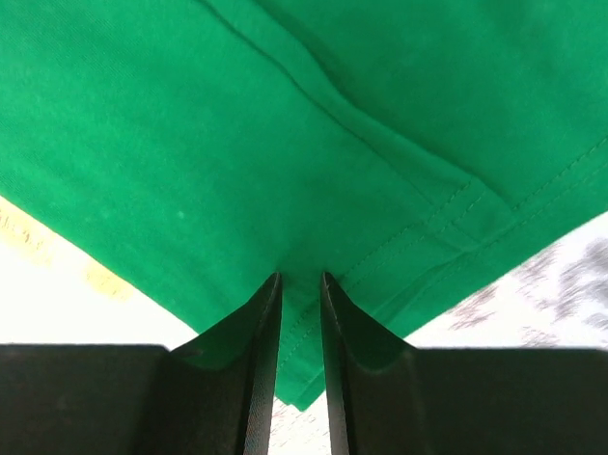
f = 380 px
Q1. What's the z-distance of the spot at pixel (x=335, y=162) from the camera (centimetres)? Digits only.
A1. 12.7

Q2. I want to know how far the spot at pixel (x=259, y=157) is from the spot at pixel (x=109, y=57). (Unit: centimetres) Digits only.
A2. 5.8

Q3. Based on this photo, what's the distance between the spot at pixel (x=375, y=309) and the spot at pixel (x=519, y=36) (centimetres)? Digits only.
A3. 10.2

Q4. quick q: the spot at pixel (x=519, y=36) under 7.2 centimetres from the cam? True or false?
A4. False

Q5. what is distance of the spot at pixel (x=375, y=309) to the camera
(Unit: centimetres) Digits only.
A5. 15.0

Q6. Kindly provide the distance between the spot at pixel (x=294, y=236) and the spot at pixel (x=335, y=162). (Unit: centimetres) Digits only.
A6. 3.2

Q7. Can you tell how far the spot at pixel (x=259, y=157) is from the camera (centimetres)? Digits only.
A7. 13.1

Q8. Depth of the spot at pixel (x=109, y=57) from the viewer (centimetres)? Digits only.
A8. 12.3

